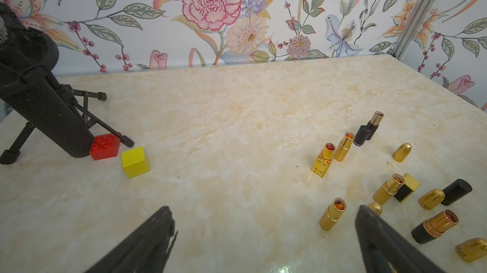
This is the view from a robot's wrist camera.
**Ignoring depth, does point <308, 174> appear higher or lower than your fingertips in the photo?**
In the photo, point <308, 174> appears higher than the fingertips.

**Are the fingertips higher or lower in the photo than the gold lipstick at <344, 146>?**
The fingertips are lower in the photo.

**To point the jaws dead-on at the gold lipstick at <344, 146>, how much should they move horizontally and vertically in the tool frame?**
The gripper should go 14.3 centimeters to the right and 11.8 centimeters down.

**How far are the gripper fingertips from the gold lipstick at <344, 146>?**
28.2 centimeters in a straight line.

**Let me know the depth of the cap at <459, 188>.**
It's 29.3 centimeters away.

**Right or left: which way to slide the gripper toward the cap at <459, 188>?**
My answer: right.

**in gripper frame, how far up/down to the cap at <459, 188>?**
For the arm to point straight at the cap at <459, 188>, its up/down shift in gripper coordinates is 14.6 centimeters down.

